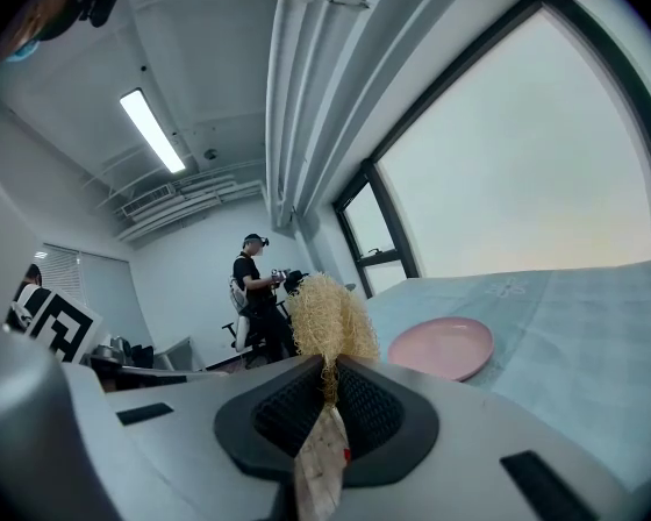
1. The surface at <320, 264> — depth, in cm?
Maybe 280.9 centimetres.
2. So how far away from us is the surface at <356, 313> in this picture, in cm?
Looks like 11.3 centimetres.
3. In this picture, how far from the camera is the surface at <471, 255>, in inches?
The depth is 36.1 inches.
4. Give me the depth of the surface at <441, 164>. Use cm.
That's 90.2 centimetres.
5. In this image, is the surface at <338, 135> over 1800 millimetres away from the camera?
no
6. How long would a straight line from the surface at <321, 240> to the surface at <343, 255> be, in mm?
~402 millimetres
